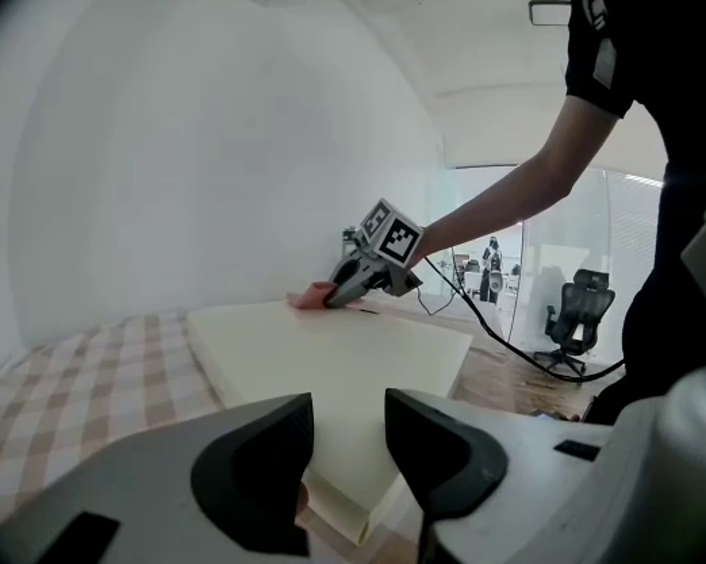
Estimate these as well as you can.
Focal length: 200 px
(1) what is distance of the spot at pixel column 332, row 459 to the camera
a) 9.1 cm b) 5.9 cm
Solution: a
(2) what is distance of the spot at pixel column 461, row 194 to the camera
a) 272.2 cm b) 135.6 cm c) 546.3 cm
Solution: a
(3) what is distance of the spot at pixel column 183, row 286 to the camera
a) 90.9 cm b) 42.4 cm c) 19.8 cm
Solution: b
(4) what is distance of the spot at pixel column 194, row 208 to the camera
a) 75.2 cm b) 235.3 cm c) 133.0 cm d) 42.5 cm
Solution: d
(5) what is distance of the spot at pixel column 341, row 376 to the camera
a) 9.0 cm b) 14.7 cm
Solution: b
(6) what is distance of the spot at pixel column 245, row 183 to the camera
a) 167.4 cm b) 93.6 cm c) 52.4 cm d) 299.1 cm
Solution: c
